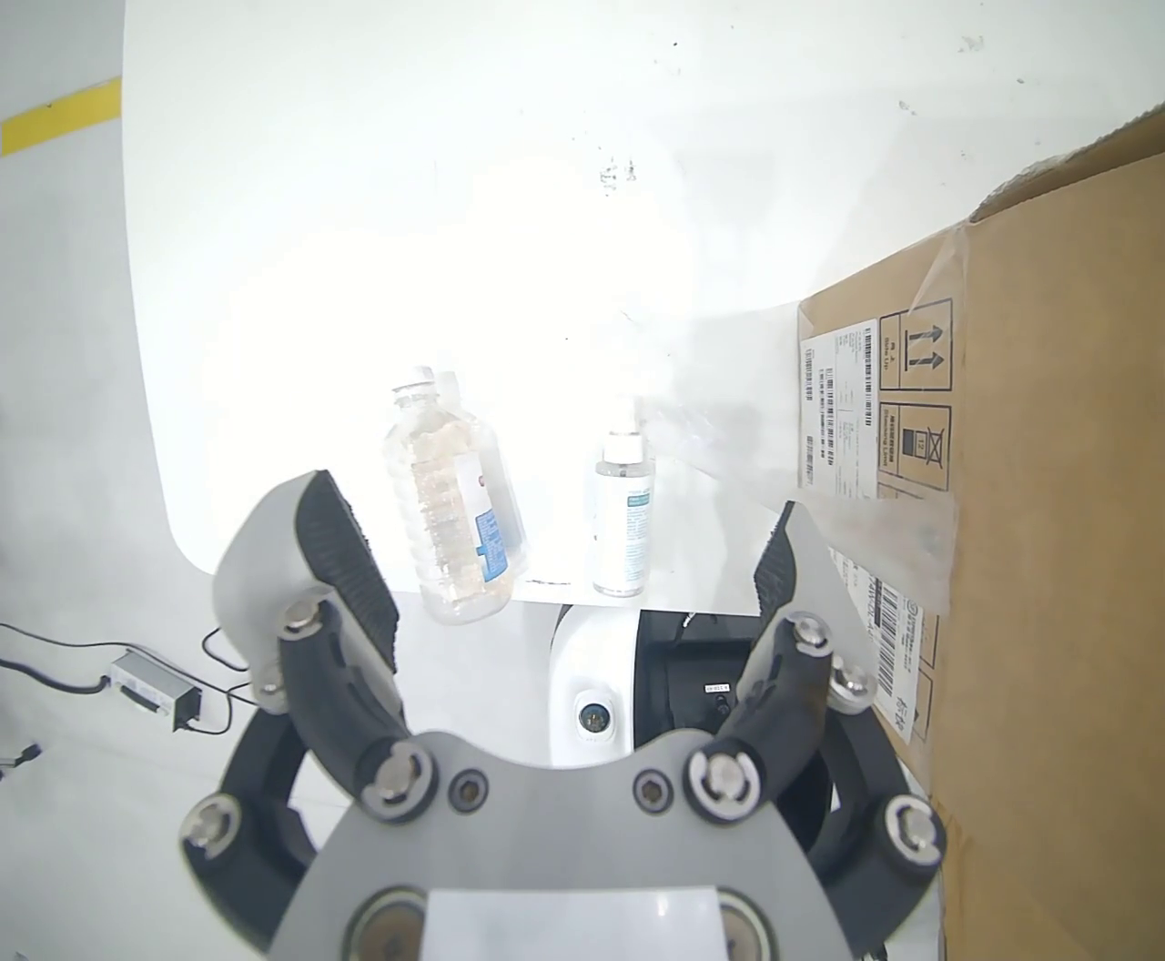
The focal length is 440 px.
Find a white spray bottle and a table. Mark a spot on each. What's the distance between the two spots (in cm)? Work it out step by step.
White spray bottle: at (624, 518), depth ~ 30.0 cm
Table: at (454, 182), depth ~ 30.4 cm
Offset in the image plane ~ 26.8 cm
Depth offset = 30.4 - 30.0 = 0.4 cm
Distance = sqrt(offset in the image plane**2 + depth offset**2) = sqrt(26.8**2 + 0.4**2) = 26.8 cm
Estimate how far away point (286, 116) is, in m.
0.309
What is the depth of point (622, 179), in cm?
28.9
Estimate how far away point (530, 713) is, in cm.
109.9
